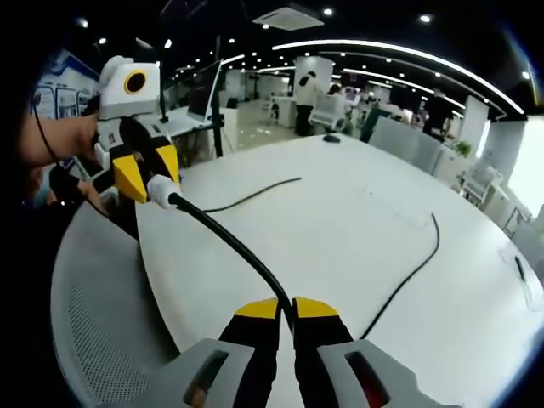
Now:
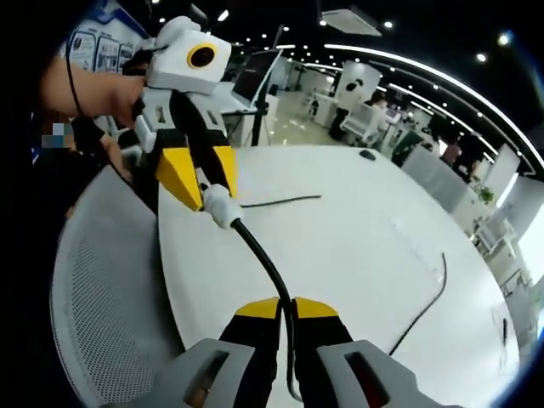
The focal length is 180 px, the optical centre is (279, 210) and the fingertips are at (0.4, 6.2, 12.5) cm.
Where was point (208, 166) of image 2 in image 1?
[154, 165]
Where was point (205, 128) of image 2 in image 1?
[149, 137]
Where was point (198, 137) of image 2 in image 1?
[146, 148]
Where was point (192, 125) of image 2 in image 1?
[139, 139]
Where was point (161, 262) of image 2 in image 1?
[150, 284]
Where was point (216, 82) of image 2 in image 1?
[156, 102]
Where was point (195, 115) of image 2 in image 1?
[141, 130]
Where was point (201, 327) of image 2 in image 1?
[196, 335]
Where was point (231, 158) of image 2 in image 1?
[173, 155]
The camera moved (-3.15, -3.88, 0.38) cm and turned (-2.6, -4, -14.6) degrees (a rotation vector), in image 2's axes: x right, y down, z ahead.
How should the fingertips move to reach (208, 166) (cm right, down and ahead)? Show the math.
Match in image 1: (154, 165)
Lens distortion: too large to triangulate
Depth by eye ≈ 14.2 cm
Right of the camera ≈ -6.0 cm
Down from the camera ≈ -3.8 cm
From the fingertips = (right, down, depth) − fingertips = (-6.0, -3.8, 14.2) − (0.4, 6.2, 12.5) = (-6.4, -10.0, 1.7) cm
Between the fingers? no
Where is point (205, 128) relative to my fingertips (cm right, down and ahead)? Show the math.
Match in image 1: (149, 137)
Lens distortion: too large to triangulate
Depth by eye ≈ 13.9 cm
Right of the camera ≈ -6.6 cm
Down from the camera ≈ -7.3 cm
From the fingertips = (right, down, depth) − fingertips = (-6.6, -7.3, 13.9) − (0.4, 6.2, 12.5) = (-7.0, -13.5, 1.4) cm
Between the fingers? no
